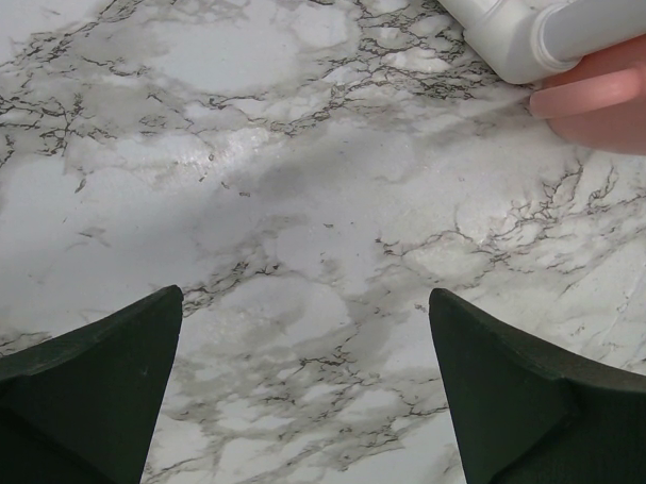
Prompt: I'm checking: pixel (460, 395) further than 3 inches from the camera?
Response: yes

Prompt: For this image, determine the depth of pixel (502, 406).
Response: 3.5 inches

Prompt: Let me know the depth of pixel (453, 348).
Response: 4.8 inches

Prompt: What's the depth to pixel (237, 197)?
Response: 9.7 inches

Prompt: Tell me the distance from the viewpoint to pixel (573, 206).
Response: 11.0 inches

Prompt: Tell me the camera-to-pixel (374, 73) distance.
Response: 9.7 inches

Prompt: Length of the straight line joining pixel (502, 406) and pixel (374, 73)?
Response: 8.2 inches

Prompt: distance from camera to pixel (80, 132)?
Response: 9.0 inches

